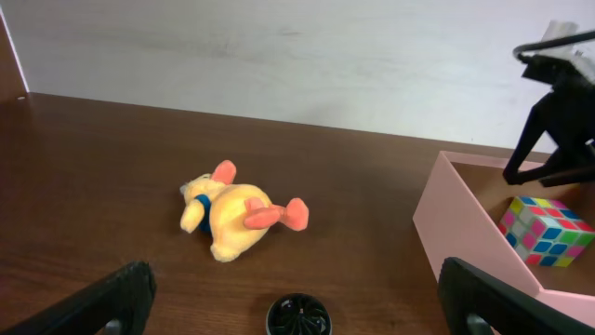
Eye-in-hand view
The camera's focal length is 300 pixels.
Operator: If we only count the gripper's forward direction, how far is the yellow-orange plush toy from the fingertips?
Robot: 0.175 m
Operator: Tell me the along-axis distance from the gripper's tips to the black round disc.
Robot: 0.092 m
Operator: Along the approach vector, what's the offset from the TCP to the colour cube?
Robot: 0.186 m
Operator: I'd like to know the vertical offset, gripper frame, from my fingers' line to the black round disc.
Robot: down by 0.139 m
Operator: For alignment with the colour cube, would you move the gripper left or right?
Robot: right
